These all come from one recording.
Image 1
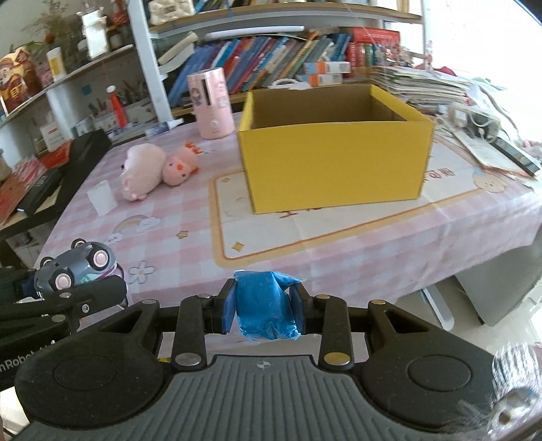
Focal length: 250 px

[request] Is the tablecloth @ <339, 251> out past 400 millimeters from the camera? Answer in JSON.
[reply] {"estimate": false}
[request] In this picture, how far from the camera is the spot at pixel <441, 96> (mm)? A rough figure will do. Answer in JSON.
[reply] {"estimate_mm": 530}
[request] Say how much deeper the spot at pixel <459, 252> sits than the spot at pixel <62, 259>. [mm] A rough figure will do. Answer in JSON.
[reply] {"estimate_mm": 221}
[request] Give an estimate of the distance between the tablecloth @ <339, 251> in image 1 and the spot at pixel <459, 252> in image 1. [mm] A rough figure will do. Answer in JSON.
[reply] {"estimate_mm": 263}
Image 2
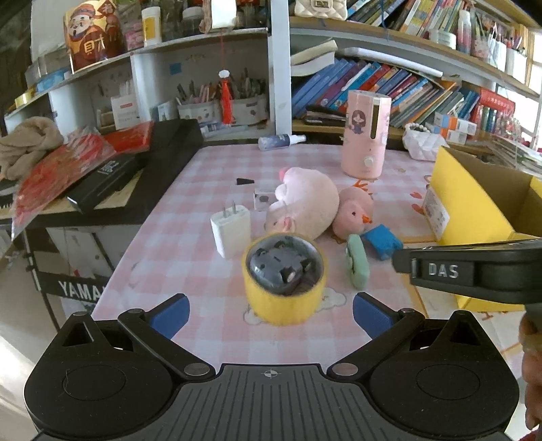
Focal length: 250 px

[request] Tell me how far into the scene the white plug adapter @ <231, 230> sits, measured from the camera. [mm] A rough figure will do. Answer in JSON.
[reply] {"estimate_mm": 288}
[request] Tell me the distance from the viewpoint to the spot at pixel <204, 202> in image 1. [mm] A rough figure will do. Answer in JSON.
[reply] {"estimate_mm": 382}
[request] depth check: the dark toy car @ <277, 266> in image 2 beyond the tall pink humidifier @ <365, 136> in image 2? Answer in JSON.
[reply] {"estimate": false}
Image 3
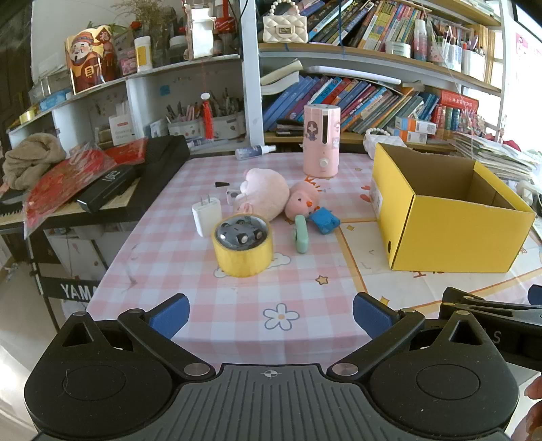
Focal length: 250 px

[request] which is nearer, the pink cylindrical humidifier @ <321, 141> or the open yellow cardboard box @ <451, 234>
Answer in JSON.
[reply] {"estimate": "open yellow cardboard box"}
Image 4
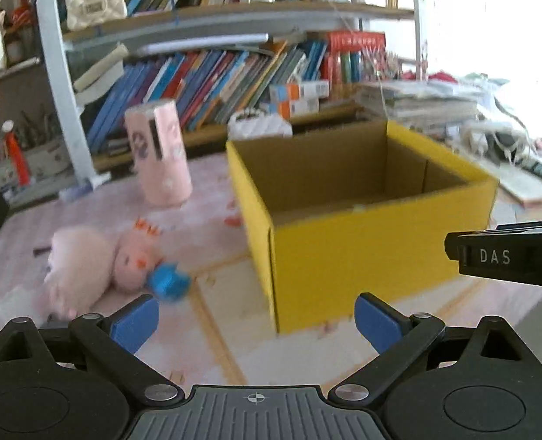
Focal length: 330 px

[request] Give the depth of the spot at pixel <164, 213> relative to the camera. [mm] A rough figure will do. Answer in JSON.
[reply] {"estimate_mm": 497}
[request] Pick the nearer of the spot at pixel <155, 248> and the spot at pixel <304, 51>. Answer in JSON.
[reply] {"estimate": "spot at pixel <155, 248>"}
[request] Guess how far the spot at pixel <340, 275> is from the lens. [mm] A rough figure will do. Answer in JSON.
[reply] {"estimate_mm": 264}
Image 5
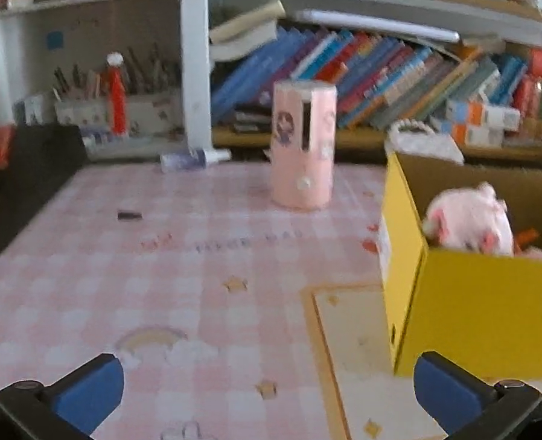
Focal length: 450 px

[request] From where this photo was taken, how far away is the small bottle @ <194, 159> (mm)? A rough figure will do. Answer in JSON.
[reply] {"estimate_mm": 732}
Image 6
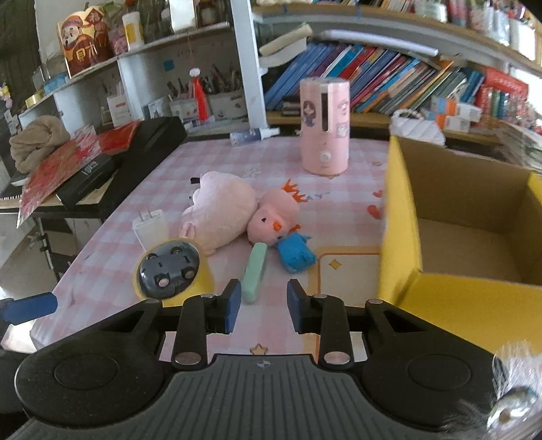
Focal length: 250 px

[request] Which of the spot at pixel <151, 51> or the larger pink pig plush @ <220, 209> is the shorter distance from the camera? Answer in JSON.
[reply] {"estimate": "larger pink pig plush @ <220, 209>"}
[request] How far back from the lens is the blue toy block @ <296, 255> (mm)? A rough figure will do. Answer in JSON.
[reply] {"estimate_mm": 267}
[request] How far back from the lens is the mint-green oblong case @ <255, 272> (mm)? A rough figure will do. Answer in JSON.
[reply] {"estimate_mm": 257}
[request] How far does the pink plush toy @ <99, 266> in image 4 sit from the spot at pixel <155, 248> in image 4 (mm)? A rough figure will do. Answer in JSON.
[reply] {"estimate_mm": 71}
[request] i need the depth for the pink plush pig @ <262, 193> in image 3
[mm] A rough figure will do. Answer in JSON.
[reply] {"estimate_mm": 393}
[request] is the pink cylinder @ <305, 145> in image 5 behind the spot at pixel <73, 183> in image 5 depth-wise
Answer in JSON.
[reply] {"estimate": false}
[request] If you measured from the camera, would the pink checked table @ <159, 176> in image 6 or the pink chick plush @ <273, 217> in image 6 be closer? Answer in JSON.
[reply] {"estimate": "pink chick plush"}
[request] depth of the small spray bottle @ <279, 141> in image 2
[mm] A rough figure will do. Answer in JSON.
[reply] {"estimate_mm": 574}
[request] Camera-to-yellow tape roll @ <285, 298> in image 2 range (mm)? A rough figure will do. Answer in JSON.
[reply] {"estimate_mm": 211}
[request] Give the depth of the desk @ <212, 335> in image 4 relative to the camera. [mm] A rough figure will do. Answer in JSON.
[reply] {"estimate_mm": 292}
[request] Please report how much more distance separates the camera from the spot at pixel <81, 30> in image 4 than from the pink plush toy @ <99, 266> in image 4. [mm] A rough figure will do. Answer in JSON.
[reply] {"estimate_mm": 157}
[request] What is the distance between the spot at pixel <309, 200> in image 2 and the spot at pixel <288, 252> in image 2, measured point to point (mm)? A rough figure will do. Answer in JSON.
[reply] {"estimate_mm": 73}
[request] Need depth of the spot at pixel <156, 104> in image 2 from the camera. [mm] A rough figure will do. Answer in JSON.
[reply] {"estimate_mm": 694}
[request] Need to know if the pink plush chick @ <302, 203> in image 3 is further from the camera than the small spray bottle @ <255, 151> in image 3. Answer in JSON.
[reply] {"estimate": false}
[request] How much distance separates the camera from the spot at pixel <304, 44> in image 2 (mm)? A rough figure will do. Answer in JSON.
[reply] {"estimate_mm": 623}
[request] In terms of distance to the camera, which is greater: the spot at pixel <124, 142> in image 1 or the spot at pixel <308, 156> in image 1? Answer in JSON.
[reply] {"estimate": "spot at pixel <124, 142> in image 1"}
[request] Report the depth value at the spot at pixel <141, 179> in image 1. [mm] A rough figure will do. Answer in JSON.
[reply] {"estimate_mm": 391}
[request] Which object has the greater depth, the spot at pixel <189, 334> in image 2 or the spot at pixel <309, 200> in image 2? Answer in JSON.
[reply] {"estimate": "spot at pixel <309, 200> in image 2"}
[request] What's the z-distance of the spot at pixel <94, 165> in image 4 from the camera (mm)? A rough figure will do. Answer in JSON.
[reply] {"estimate_mm": 627}
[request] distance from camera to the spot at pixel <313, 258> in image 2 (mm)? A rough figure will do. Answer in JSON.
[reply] {"estimate_mm": 252}
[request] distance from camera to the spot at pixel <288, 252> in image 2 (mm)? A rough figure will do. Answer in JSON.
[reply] {"estimate_mm": 255}
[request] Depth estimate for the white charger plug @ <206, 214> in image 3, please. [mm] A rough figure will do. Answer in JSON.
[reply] {"estimate_mm": 389}
